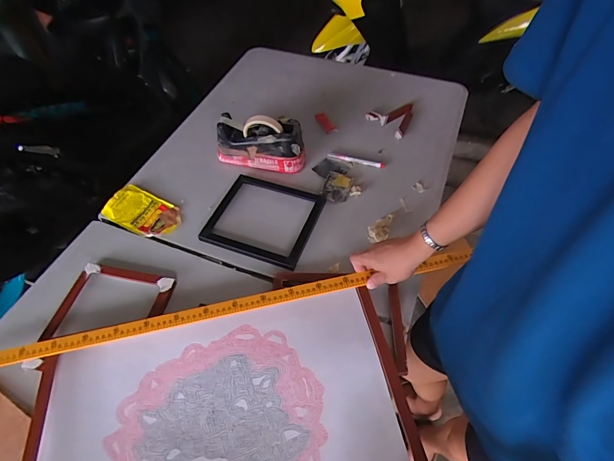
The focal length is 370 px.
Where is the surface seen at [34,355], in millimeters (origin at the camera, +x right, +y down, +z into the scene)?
(-448, 205, 600)

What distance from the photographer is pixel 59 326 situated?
0.65 meters

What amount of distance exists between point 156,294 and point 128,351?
11.4 centimetres

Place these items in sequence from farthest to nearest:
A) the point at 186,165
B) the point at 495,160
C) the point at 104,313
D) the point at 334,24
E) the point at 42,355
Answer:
the point at 334,24, the point at 186,165, the point at 104,313, the point at 42,355, the point at 495,160

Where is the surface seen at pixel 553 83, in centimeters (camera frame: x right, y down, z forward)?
(19.7, -11.7, 29.2)

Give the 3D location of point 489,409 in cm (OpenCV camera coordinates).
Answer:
(21.8, 21.4, 43.7)

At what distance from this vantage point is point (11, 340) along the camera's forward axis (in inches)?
25.19

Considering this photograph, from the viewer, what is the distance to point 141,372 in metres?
0.60

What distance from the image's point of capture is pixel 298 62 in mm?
1099

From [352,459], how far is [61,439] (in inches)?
16.96

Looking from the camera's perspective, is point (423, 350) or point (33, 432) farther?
point (423, 350)

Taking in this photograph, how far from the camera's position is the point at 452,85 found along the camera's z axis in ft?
3.44

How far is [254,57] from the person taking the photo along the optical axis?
1.15 metres

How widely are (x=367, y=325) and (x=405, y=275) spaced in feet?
0.35

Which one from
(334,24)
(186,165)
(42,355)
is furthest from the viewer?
(334,24)

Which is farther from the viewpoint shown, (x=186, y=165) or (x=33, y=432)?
(x=186, y=165)

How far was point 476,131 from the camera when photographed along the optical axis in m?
1.94

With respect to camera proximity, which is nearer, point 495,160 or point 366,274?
point 495,160

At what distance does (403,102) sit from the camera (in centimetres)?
100.1

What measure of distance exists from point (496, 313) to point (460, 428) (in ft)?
1.55

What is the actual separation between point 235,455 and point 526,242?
0.48 meters

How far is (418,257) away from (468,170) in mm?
1434

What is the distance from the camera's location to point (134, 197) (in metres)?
0.83
